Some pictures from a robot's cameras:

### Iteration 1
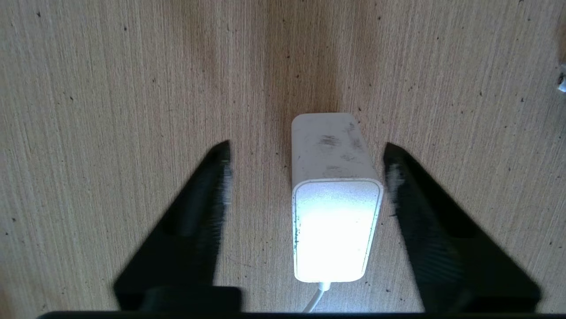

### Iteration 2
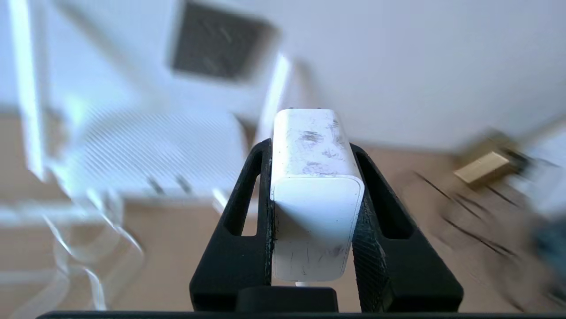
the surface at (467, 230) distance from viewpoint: 22.2in
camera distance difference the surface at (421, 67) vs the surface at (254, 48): 4.2in
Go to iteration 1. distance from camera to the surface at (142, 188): 5.9in
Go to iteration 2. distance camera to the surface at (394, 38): 14.4in
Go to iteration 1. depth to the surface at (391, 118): 5.5in
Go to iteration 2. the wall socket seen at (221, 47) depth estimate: 12.2in
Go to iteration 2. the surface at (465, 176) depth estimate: 26.1in
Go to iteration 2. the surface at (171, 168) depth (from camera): 13.2in
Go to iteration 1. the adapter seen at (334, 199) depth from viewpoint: 3.2in
